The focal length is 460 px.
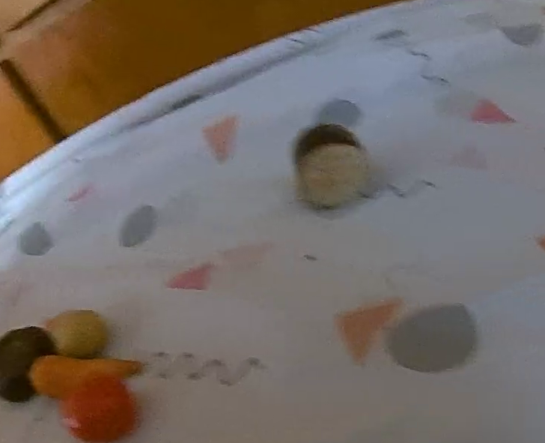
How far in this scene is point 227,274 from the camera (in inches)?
8.34

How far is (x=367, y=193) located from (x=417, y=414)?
0.119m

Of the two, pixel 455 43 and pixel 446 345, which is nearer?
pixel 446 345

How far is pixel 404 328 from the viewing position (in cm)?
15.0

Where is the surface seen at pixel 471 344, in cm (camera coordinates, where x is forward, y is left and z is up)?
(13.5, -6.4, -3.7)

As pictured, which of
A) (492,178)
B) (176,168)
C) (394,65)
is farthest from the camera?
(176,168)

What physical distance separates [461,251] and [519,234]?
0.083 feet

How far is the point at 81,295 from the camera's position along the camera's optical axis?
0.836ft

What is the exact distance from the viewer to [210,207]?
0.264 meters

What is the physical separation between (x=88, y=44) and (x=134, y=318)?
0.306 metres

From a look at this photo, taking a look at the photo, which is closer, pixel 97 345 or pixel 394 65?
pixel 97 345

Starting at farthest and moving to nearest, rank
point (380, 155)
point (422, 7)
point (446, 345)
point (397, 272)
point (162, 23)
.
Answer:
point (162, 23)
point (422, 7)
point (380, 155)
point (397, 272)
point (446, 345)

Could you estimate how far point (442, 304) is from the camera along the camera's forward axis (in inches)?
5.98

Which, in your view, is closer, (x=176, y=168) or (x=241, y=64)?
(x=176, y=168)

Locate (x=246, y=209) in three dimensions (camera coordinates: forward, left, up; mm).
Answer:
(248, 14, 7)

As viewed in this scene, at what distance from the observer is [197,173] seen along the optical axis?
11.40 inches

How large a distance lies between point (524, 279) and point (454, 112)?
0.128m

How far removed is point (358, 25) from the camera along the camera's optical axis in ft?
1.226

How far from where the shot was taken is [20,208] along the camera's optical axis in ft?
1.402

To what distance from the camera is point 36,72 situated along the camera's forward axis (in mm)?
406

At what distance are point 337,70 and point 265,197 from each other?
3.81 inches

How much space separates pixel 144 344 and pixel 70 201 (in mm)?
154

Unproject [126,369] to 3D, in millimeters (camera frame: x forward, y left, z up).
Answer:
(187, 65, -62)
